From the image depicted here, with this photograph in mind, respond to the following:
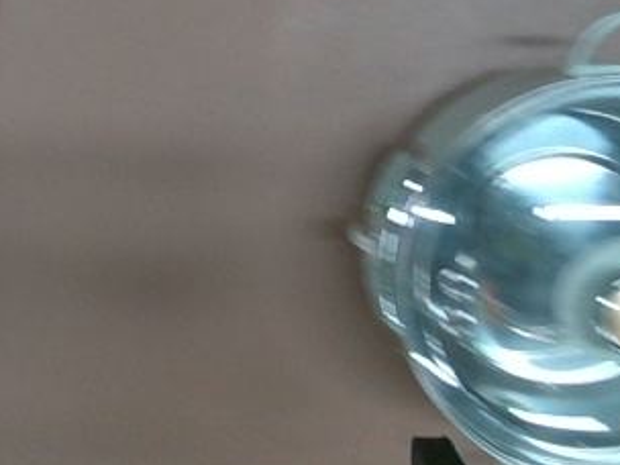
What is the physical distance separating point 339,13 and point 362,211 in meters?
0.15

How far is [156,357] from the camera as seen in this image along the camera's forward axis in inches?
24.57

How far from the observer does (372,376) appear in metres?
0.62

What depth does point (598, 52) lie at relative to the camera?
1.870 feet

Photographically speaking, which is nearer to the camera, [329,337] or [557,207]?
[557,207]

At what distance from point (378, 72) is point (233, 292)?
0.20m

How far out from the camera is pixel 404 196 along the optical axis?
48.8cm

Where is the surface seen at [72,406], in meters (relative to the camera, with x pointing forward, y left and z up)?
(0.634, 0.192, -0.141)

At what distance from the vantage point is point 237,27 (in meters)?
0.57

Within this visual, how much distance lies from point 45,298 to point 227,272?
14.8cm

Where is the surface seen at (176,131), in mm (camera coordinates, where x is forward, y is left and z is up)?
(589, 101, 77)

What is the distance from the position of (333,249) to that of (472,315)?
0.13 metres

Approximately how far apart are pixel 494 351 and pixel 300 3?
27.6 cm

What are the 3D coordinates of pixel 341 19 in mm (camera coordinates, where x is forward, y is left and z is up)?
(569, -23, 155)

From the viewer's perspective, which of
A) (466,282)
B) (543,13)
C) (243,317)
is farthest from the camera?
(243,317)

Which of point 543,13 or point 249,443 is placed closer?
point 543,13

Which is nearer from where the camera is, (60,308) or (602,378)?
(602,378)

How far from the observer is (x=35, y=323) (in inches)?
24.47

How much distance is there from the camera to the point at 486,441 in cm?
49.4

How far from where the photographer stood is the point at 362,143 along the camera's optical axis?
23.12 inches

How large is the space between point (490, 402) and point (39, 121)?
379 mm

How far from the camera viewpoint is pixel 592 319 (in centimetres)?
44.1

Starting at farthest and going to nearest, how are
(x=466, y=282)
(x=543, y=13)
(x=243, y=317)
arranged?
(x=243, y=317) → (x=543, y=13) → (x=466, y=282)
